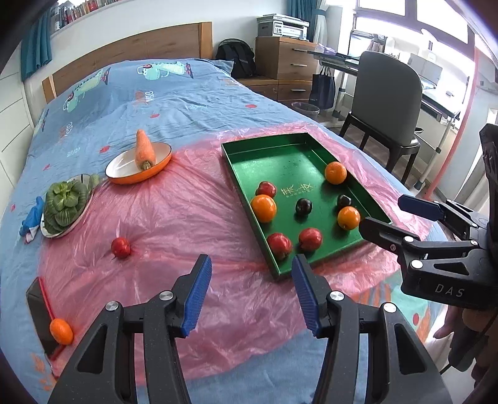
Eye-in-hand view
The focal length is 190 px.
Grasp planning: width of the small orange near 263,205, in cm? Tell me briefly. -> Looks like 3.5cm.
Can you tell how far the green tray is from the camera, in cm? Tell me briefly. -> Maybe 40.0cm.
What's the range from the camera to the small orange near 263,205, in cm? Tell me briefly. -> Depth: 27.5cm.
